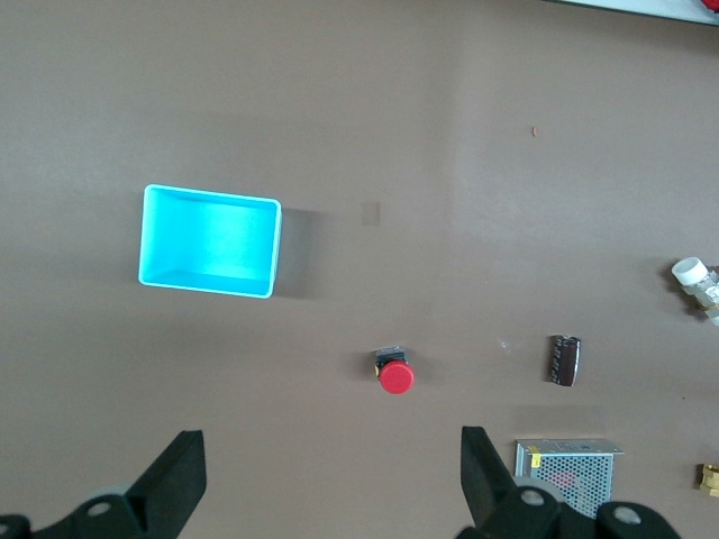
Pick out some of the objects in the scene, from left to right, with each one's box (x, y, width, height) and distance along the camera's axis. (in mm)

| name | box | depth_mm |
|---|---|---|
| blue plastic bin | [138, 185, 144, 114] | 537 |
| red push button | [379, 360, 36, 34] | 497 |
| metal power supply | [516, 439, 108, 79] | 563 |
| black capacitor | [549, 335, 32, 51] | 564 |
| clear bottle white cap | [672, 257, 36, 29] | 550 |

